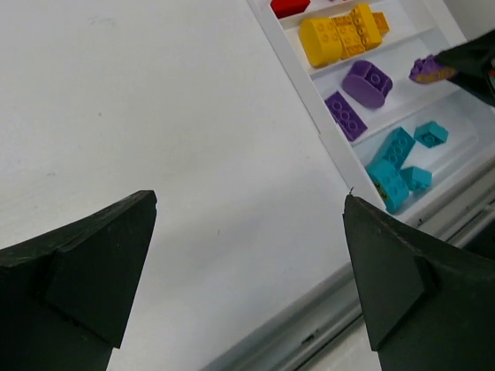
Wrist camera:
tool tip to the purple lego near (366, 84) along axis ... 11 in.
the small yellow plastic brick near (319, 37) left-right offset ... 3 in to the right.
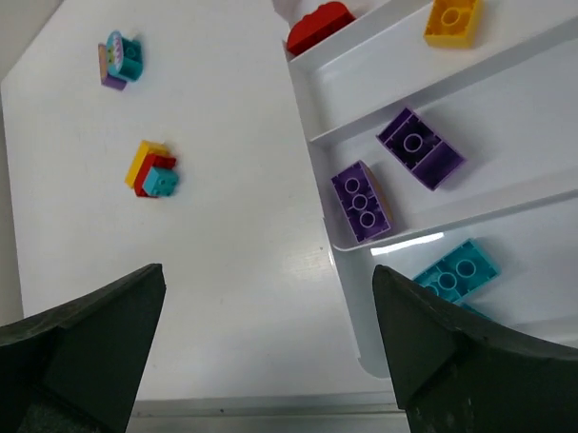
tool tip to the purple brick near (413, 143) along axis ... 6 in.
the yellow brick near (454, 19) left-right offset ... 5 in to the right.
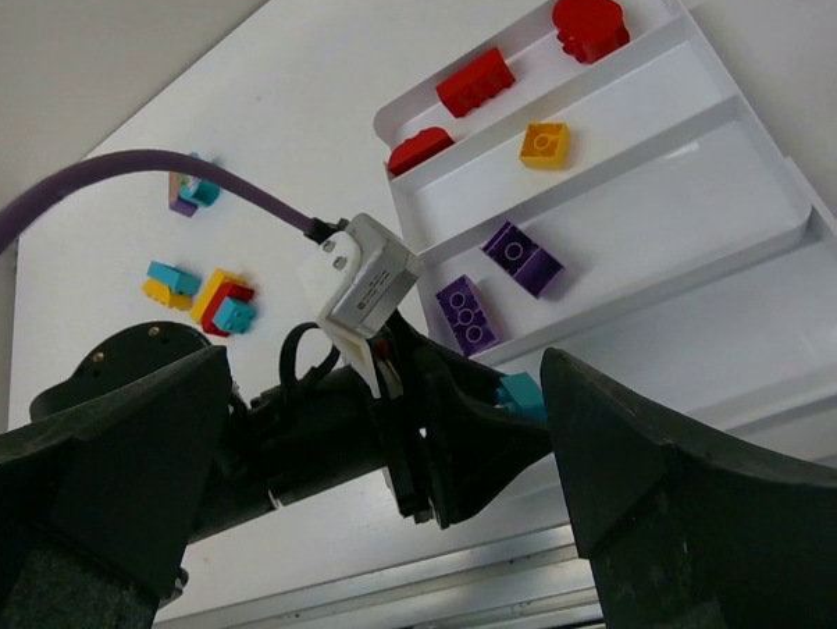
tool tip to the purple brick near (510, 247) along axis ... 8 in.
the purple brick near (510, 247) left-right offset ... 3 in to the right.
